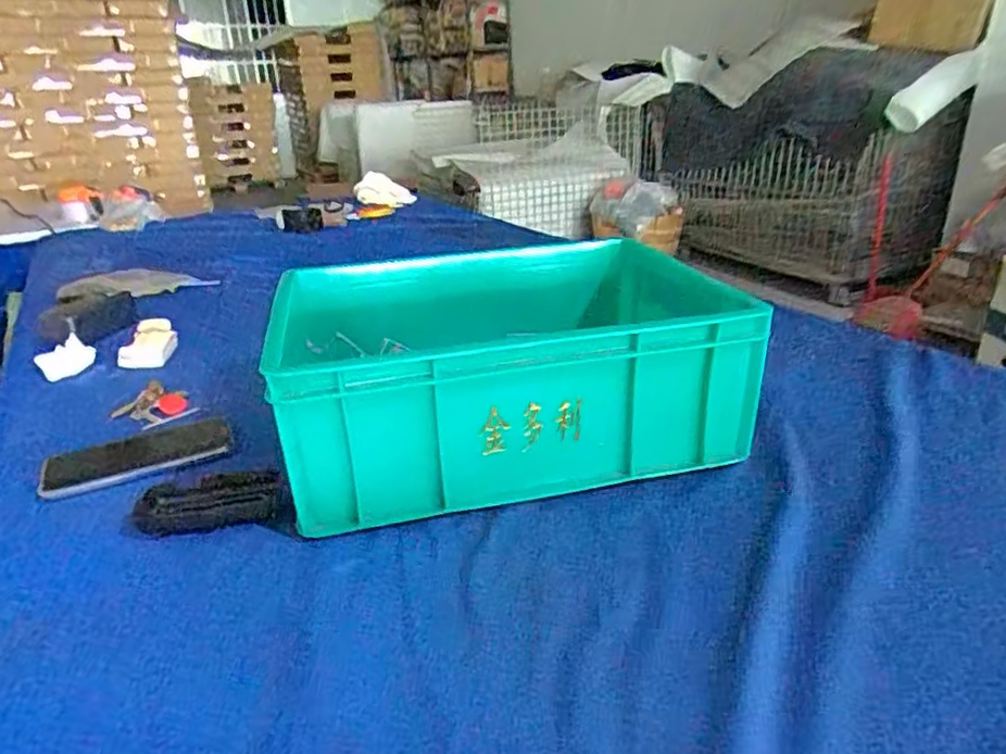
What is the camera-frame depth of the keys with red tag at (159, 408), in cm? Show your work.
Opposite edges: (110, 418), (187, 392)
True span across the line of sight ≈ 9.1 cm
Span in the image = √((187 − 110)² + (418 − 392)²) = 81 px
Focal length ≈ 660 px
Depth = focal length × true span / span in the image = 660 × 9.1 / 81 = 74.1 cm
